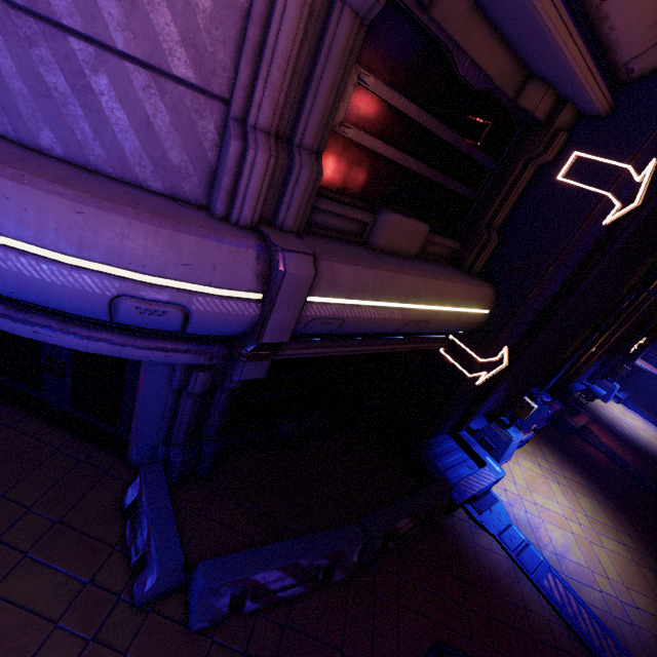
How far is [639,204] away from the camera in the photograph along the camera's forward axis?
644 cm

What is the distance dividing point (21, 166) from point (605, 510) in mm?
14444

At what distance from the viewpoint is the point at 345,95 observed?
3703mm

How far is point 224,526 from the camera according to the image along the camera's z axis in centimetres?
542

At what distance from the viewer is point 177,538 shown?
4.26m

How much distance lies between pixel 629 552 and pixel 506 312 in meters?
8.00

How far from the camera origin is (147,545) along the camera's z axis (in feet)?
14.1

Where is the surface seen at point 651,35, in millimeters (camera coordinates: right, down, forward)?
(4139, -3757, 4211)

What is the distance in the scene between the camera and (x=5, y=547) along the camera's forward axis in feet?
13.9

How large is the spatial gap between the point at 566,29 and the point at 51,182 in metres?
5.49

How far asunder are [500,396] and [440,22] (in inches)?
412

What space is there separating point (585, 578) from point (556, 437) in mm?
5886

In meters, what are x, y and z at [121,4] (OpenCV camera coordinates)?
(-1.62, -2.54, 2.57)

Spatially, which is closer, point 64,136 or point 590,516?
point 64,136

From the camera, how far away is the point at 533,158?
5.65m

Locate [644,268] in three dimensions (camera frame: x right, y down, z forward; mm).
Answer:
(10383, -1975, 10805)

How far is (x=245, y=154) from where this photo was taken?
3117 millimetres

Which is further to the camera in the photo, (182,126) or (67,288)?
(182,126)

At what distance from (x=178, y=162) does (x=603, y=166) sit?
20.5 feet

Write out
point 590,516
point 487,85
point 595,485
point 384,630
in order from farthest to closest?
point 595,485, point 590,516, point 384,630, point 487,85

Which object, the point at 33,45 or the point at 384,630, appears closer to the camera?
the point at 33,45

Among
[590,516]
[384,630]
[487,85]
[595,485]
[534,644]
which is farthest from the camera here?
[595,485]

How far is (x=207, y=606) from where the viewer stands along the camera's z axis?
4.12m
